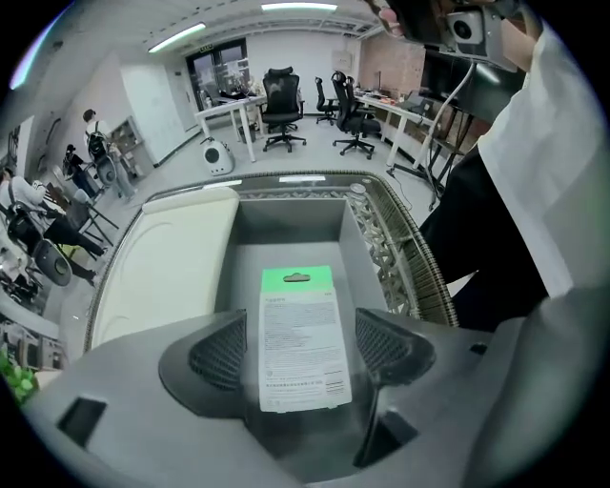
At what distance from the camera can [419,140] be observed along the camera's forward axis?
5.864 ft

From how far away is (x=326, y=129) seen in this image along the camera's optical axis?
274.0cm

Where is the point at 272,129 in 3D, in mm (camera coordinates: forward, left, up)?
(2538, 680, 2380)

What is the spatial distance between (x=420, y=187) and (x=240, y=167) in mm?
2454

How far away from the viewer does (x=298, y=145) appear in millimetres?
2103

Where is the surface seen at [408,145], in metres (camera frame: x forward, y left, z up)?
(2.035, -1.933, 1.804)

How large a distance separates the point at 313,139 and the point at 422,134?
1949 mm

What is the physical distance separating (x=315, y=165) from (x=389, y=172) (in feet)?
3.35

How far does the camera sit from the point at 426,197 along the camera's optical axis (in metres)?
1.46

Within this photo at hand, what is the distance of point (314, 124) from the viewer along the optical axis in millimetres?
2974

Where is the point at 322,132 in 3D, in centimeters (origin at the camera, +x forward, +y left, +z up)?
(255.3, -37.5, 226.2)

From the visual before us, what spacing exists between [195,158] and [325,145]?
7.627 ft

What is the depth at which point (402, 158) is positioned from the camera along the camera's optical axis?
2094 mm

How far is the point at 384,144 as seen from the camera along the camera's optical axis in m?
2.41

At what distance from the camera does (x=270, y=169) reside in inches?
65.35

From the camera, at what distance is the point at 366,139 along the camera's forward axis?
8.121 feet

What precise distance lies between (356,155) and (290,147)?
1.02 meters
